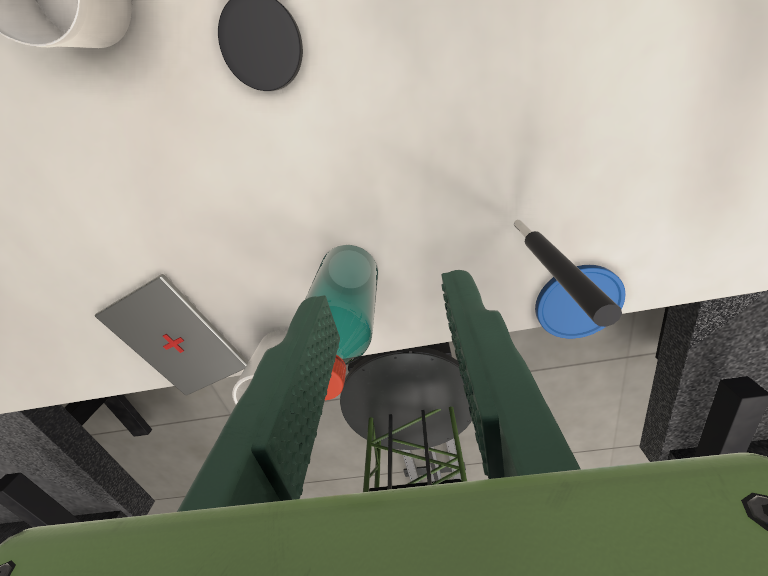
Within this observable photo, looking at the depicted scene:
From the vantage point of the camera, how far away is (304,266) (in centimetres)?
39.2

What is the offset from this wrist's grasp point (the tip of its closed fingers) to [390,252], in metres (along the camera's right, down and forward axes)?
(0.005, -0.043, 0.235)

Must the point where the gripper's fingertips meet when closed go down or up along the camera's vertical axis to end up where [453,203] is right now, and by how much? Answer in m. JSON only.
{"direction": "up", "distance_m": 0.091}

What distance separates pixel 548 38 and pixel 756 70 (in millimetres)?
182

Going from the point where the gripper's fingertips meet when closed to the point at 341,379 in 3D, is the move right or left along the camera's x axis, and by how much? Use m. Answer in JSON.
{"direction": "left", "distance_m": 0.031}

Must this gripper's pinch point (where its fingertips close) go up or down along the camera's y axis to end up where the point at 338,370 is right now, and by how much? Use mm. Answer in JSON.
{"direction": "down", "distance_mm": 54}

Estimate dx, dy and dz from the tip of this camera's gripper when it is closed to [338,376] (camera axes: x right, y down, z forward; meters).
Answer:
(-0.033, 0.057, 0.086)

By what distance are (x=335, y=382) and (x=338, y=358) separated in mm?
18

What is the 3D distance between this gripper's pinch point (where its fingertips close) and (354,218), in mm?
232

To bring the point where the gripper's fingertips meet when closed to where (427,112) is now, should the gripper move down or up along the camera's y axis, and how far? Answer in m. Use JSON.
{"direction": "up", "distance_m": 0.164}

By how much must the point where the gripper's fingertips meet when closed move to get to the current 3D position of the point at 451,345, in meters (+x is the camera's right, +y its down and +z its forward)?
(0.277, 0.234, 1.256)

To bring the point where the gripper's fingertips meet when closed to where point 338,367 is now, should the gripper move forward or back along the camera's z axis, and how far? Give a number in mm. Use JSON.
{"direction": "forward", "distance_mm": 91}

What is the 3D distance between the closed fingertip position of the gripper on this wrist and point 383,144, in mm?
228

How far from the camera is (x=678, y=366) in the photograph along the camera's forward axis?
803 mm

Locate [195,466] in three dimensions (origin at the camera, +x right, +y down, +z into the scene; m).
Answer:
(-1.031, 0.976, 1.858)

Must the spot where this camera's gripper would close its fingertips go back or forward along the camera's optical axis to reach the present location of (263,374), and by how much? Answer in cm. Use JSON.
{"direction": "back", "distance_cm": 5.1}

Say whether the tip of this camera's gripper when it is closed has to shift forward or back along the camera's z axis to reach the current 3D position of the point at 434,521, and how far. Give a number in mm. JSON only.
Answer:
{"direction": "back", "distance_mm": 106}

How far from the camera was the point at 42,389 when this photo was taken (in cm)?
50.4

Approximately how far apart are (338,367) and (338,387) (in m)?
0.014

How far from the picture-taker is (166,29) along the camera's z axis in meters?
0.286
